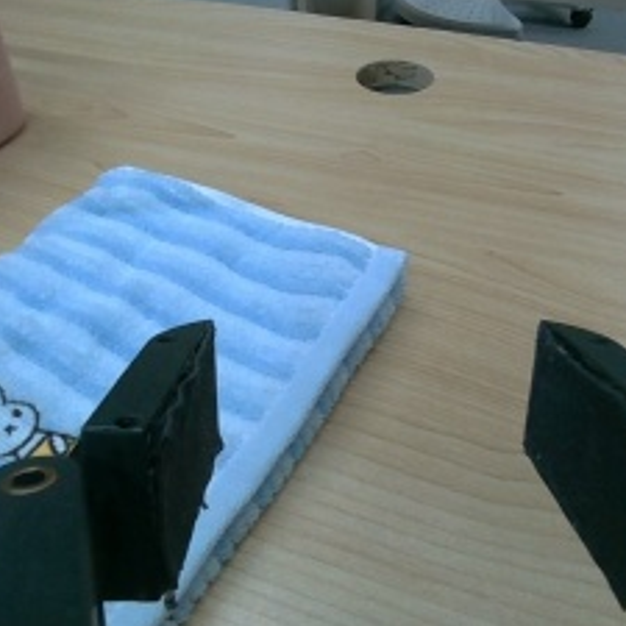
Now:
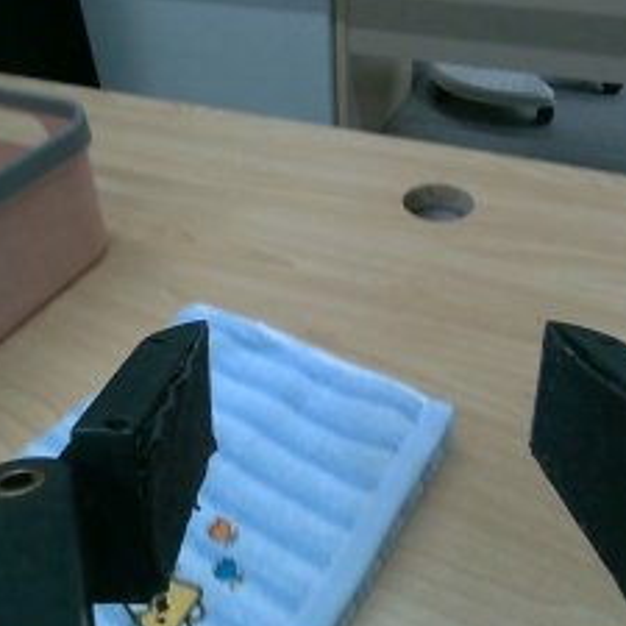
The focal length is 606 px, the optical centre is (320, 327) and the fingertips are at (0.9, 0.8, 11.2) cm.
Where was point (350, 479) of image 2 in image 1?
[288, 331]
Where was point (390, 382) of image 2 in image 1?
[335, 232]
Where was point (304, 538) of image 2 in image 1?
[234, 391]
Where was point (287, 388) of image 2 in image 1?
[221, 245]
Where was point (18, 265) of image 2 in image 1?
out of view
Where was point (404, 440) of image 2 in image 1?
[350, 287]
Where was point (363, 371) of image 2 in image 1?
[305, 223]
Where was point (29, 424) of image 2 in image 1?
out of view
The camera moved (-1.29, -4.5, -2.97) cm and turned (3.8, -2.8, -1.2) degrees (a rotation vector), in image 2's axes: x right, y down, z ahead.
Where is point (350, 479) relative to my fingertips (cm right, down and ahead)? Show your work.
Match in image 1: (288, 331)
Lens distortion: small
With the camera's turn undone = (288, 331) rotated by (-3.8, 2.8, 1.2) degrees = (317, 371)
Parallax in y = 371 - 479 = -108 px
Pixels from centre = 371 - 327 = 44 px
Depth = (focal length * move down - pixels from centre * move ahead) / parallax = (606 * (-4.5) - 44 * (-2.97)) / (-108) = (-2727 - (-130.68)) / (-108) = -2596.32 / (-108) = 24.0 cm
Right of the camera = (x - centre x) * depth / focal length = (350 - 320) * 24.0 / 606 = 1.2 cm
Down from the camera = (y - centre y) * depth / focal length = (479 - 327) * 24.0 / 606 = 6.0 cm
From the fingertips = (right, down, depth) - fingertips = (1.2, 6.0, 24.0) - (0.9, 0.8, 11.2) = (0.3, 5.2, 12.8) cm
Is that point where the fingertips would close? no
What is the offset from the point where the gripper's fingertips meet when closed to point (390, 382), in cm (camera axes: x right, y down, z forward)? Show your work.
Match in image 1: (335, 232)
Lens distortion: small
With the camera's turn undone = (335, 232) rotated by (-3.8, 2.8, 1.2) degrees = (366, 273)
Parallax in y = 273 - 382 = -109 px
Pixels from centre = 273 - 327 = -54 px
Depth = (focal length * move down - pixels from centre * move ahead) / parallax = (606 * (-4.5) - (-54) * (-2.97)) / (-109) = (-2727 - 160.38) / (-109) = -2887.38 / (-109) = 26.5 cm
Right of the camera = (x - centre x) * depth / focal length = (390 - 320) * 26.5 / 606 = 3.1 cm
Down from the camera = (y - centre y) * depth / focal length = (382 - 327) * 26.5 / 606 = 2.4 cm
From the fingertips = (right, down, depth) - fingertips = (3.1, 2.4, 26.5) - (0.9, 0.8, 11.2) = (2.2, 1.6, 15.3) cm
Is that point where the fingertips would close? no
